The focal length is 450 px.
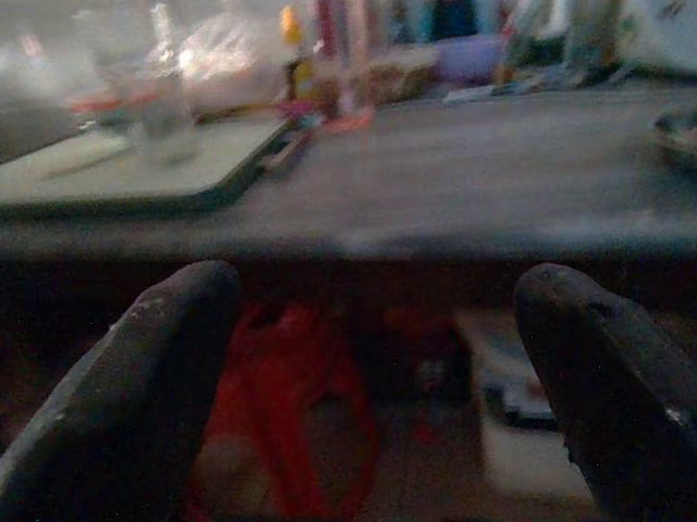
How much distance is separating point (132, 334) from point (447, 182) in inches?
13.24

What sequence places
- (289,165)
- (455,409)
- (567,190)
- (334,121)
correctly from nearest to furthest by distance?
1. (567,190)
2. (289,165)
3. (334,121)
4. (455,409)

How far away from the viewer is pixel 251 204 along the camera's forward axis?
0.384 m

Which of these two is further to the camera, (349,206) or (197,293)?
(349,206)

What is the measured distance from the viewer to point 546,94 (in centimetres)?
57.7

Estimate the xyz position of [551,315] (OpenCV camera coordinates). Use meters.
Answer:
(0.039, 0.011, 0.086)

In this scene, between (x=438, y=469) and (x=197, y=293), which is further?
(x=438, y=469)

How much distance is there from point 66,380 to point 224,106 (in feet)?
2.048

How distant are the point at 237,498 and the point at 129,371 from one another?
0.892m

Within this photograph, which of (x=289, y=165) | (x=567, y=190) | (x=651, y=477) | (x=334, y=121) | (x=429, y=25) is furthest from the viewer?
(x=429, y=25)

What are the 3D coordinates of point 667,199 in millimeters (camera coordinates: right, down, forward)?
(220, -44, 307)

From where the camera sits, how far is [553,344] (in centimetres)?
8.6

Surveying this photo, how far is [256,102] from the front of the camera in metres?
0.620

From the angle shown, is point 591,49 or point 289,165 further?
point 591,49

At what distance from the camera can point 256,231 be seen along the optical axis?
0.344 meters

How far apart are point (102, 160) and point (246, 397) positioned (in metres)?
0.324

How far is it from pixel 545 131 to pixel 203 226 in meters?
0.350

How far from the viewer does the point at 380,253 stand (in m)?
0.309

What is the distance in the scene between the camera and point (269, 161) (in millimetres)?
465

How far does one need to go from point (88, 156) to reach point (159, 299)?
0.504 metres

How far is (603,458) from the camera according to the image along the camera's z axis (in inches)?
2.76

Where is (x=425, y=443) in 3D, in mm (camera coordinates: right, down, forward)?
(155, 381, 929)

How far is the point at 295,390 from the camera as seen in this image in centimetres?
60.1
